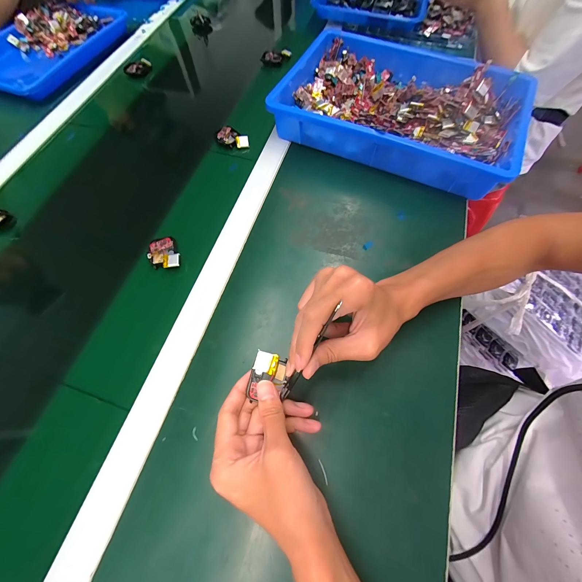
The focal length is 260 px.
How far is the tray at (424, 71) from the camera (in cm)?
44.2
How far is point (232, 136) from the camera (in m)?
0.456
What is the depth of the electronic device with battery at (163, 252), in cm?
36.6
